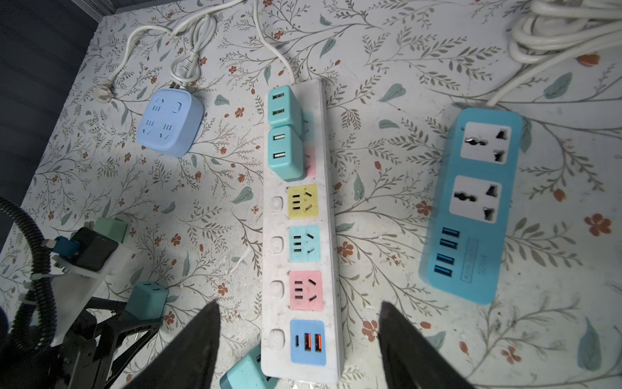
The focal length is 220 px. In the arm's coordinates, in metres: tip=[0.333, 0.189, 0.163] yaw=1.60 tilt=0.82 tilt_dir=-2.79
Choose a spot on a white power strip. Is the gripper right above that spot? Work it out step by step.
White power strip: pixel (309, 327)
Spot straight below the gripper: (342, 283)
Error right in the image ~ -0.030 m
Error up in the image ~ -0.035 m
Image right, in the arm's axes = (cos(yaw), sin(yaw)) = (cos(1.60), sin(1.60)) = (-0.029, 1.000)
Image up, in the arm's axes = (-sin(yaw), cos(yaw)) = (-1.000, -0.029)
Move = error right * image right + error up * image up = -0.030 * (-0.029, 1.000) + (-0.035) * (-1.000, -0.029) = (0.036, -0.029) m
New position = tip + move = (0.333, 0.189) + (0.036, -0.029) = (0.369, 0.160) m
Distance to move = sqrt(0.036**2 + (-0.029)**2) = 0.046 m
Lined up (within 0.02 m)? 0.046 >= 0.02, so no
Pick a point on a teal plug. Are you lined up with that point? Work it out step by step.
Teal plug: pixel (286, 153)
Spot straight below the gripper: (342, 283)
Error right in the image ~ -0.036 m
Error up in the image ~ 0.112 m
Image right, in the arm's axes = (cos(yaw), sin(yaw)) = (cos(1.60), sin(1.60)) = (-0.029, 1.000)
Image up, in the arm's axes = (-sin(yaw), cos(yaw)) = (-1.000, -0.029)
Move = error right * image right + error up * image up = -0.036 * (-0.029, 1.000) + 0.112 * (-1.000, -0.029) = (-0.111, -0.039) m
New position = tip + move = (0.333, 0.189) + (-0.111, -0.039) = (0.222, 0.150) m
Distance to move = sqrt((-0.111)**2 + (-0.039)**2) = 0.118 m
Lined up (within 0.02 m)? 0.118 >= 0.02, so no
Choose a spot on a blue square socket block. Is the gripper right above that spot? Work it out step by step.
Blue square socket block: pixel (147, 297)
Spot straight below the gripper: (342, 283)
Error right in the image ~ -0.253 m
Error up in the image ~ -0.021 m
Image right, in the arm's axes = (cos(yaw), sin(yaw)) = (cos(1.60), sin(1.60)) = (-0.029, 1.000)
Image up, in the arm's axes = (-sin(yaw), cos(yaw)) = (-1.000, -0.029)
Move = error right * image right + error up * image up = -0.253 * (-0.029, 1.000) + (-0.021) * (-1.000, -0.029) = (0.028, -0.252) m
New position = tip + move = (0.333, 0.189) + (0.028, -0.252) = (0.361, -0.063) m
Distance to move = sqrt(0.028**2 + (-0.252)**2) = 0.254 m
Lined up (within 0.02 m)? 0.254 >= 0.02, so no
